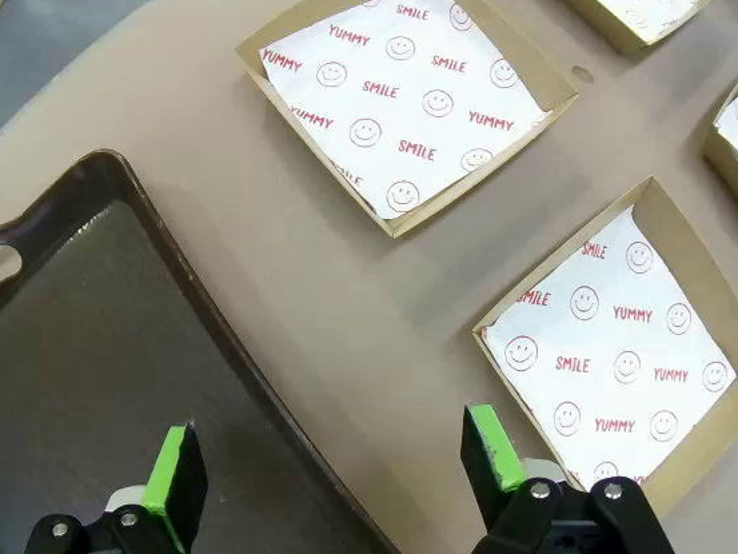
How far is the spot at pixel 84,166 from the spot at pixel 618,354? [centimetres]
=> Approximately 32.1 cm
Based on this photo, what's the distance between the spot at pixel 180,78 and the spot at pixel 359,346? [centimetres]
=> Approximately 20.4 cm
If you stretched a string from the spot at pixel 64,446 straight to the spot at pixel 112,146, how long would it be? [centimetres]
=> Approximately 19.3 cm
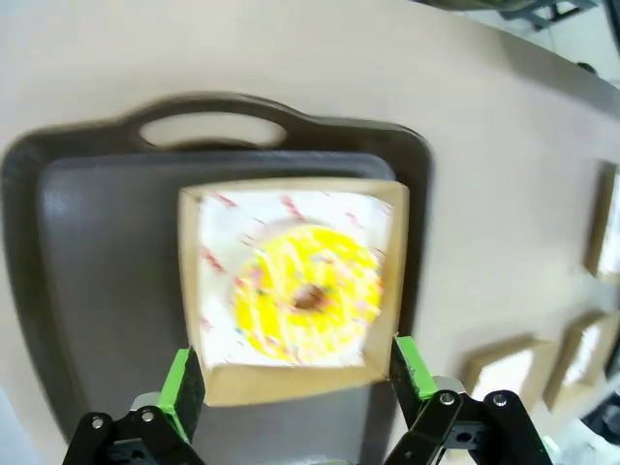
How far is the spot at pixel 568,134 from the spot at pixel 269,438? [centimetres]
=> Approximately 43.2 cm
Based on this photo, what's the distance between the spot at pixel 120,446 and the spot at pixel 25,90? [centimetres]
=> Approximately 23.4 cm
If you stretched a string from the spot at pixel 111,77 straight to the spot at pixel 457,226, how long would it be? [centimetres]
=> Approximately 28.7 cm
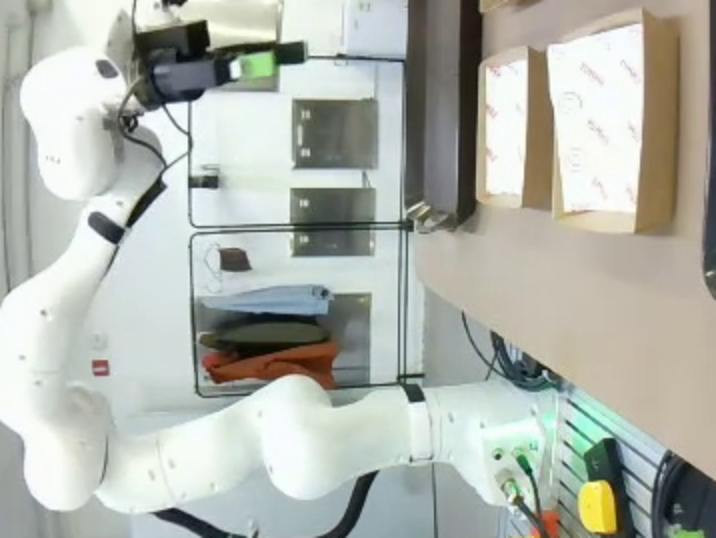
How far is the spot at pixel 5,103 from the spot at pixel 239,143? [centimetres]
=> Approximately 142.8 cm
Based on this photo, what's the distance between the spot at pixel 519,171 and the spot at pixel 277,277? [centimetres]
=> Approximately 378.8 cm
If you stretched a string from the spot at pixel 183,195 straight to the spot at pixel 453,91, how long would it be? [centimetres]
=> Approximately 355.4 cm
